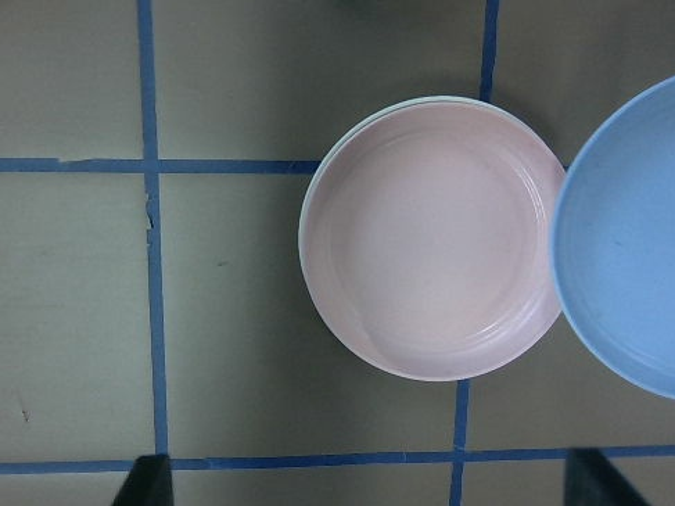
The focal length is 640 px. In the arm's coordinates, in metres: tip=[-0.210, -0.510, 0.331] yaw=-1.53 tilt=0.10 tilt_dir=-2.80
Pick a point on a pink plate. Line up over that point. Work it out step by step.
Pink plate: pixel (428, 208)
Where the gripper would land: (318, 230)
Offset right in the image ≈ 0.086 m
Offset up in the image ≈ 0.011 m
Image right, in the arm's axes = (cos(yaw), sin(yaw)) = (cos(-1.53), sin(-1.53)) = (0.041, -0.999)
Image up, in the arm's axes = (-sin(yaw), cos(yaw)) = (0.999, 0.041)
Move = offset right × image right + offset up × image up = 0.086 × (0.041, -0.999) + 0.011 × (0.999, 0.041) = (0.015, -0.085) m
Goal = tip + move = (-0.210, -0.510) + (0.015, -0.085) = (-0.195, -0.595) m
Distance to move = √(0.015² + (-0.085)²) = 0.086 m
Already lined up (within 0.02 m)? 0.086 ≥ 0.02, so no
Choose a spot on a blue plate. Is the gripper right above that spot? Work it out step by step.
Blue plate: pixel (653, 218)
Where the gripper would land: (318, 230)
Offset right in the image ≈ 0.232 m
Offset up in the image ≈ 0.010 m
Image right, in the arm's axes = (cos(yaw), sin(yaw)) = (cos(-1.53), sin(-1.53)) = (0.041, -0.999)
Image up, in the arm's axes = (-sin(yaw), cos(yaw)) = (0.999, 0.041)
Move = offset right × image right + offset up × image up = 0.232 × (0.041, -0.999) + 0.010 × (0.999, 0.041) = (0.020, -0.231) m
Goal = tip + move = (-0.210, -0.510) + (0.020, -0.231) = (-0.190, -0.741) m
Distance to move = √(0.020² + (-0.231)²) = 0.232 m
Lined up (within 0.02 m)? 0.232 ≥ 0.02, so no
